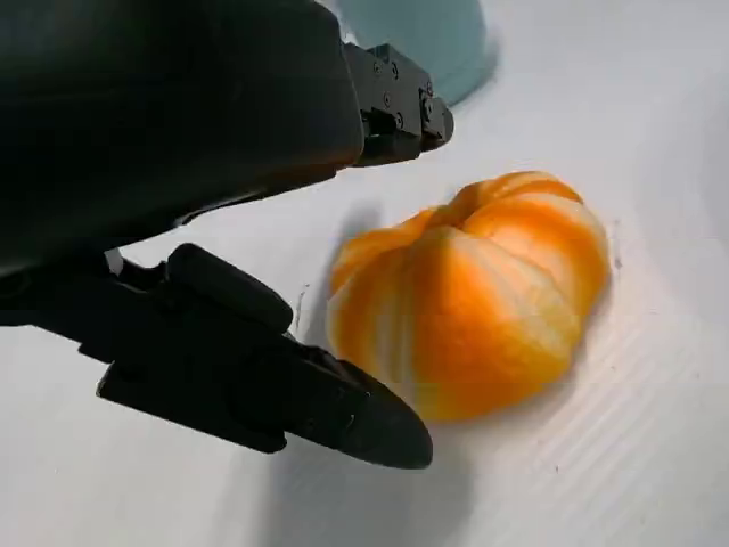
> please estimate depth for the spot at pixel (x=660, y=83)
0.208 m.
> I'm checking: the spot at pixel (x=484, y=464) further than 0.33 m from the camera?
Nope.
> Which sits further from the lens, the spot at pixel (x=25, y=506) or the spot at pixel (x=684, y=264)?
I think the spot at pixel (x=25, y=506).
> Could you check which is nearer to the camera, the spot at pixel (x=586, y=294) or the spot at pixel (x=516, y=135)?
That would be the spot at pixel (x=586, y=294).
